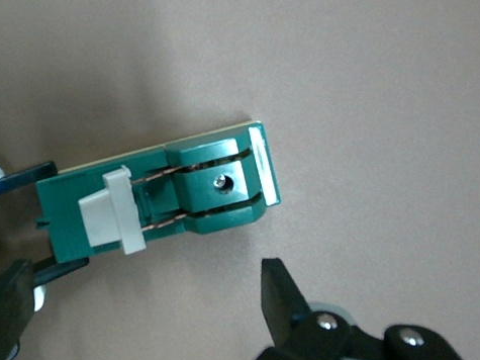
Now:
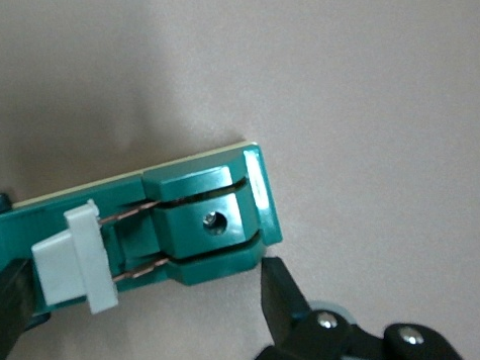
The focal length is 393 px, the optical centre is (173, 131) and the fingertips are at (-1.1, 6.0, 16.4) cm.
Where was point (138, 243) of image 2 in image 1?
[161, 201]
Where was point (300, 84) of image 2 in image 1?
[300, 72]
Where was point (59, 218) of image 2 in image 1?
[97, 180]
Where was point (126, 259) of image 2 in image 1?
[152, 214]
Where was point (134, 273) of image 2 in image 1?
[159, 224]
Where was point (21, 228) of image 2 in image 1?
[67, 187]
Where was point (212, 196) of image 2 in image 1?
[222, 163]
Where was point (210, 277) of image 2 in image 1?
[220, 228]
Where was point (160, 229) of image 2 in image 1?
[179, 189]
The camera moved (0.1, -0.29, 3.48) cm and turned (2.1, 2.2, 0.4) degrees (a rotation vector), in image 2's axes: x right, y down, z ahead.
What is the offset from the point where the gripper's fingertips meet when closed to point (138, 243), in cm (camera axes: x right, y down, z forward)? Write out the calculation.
Match in image 1: (161, 201)
Lens distortion: small
With the camera's turn undone = (161, 201) rotated by (-2.1, -2.2, -0.4) degrees = (146, 216)
Shift in y = 216 − 243 = -27 px
Pixels from centre = 216 − 131 = 85 px
Depth = (focal length × move down − pixels from centre × move ahead) ÷ shift = (393 × (-0.29) − 85 × 3.48) ÷ (-27) = (-113.97 − 295.8) ÷ (-27) = -409.77 ÷ (-27) = 15.2 cm
Right of the camera = (x − centre x) × depth ÷ focal length = (138 − 173) × 15.2 ÷ 393 = -1.4 cm
Down from the camera = (y − centre y) × depth ÷ focal length = (243 − 131) × 15.2 ÷ 393 = 4.3 cm
From the fingertips = (right, down, depth) − fingertips = (-1.4, 4.3, 15.2) − (-1.1, 6.0, 16.4) = (-0.3, -1.7, -1.2) cm
Between the fingers? maybe
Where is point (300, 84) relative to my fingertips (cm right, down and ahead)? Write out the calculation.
Match in image 1: (300, 72)
Lens distortion: small
With the camera's turn undone = (300, 72) rotated by (-2.1, -2.2, -0.4) degrees = (283, 86)
Shift in x = 283 − 300 = -17 px
Pixels from centre = 283 − 173 = 110 px
Depth = (focal length × move right − pixels from centre × move ahead) ÷ shift = (393 × 0.1 − 110 × 3.48) ÷ (-17) = (39.3 − 382.8) ÷ (-17) = -343.5 ÷ (-17) = 20.2 cm
Right of the camera = (x − centre x) × depth ÷ focal length = (300 − 173) × 20.2 ÷ 393 = 6.5 cm
Down from the camera = (y − centre y) × depth ÷ focal length = (84 − 131) × 20.2 ÷ 393 = -2.4 cm
From the fingertips = (right, down, depth) − fingertips = (6.5, -2.4, 20.2) − (-1.1, 6.0, 16.4) = (7.6, -8.4, 3.8) cm
Between the fingers? no
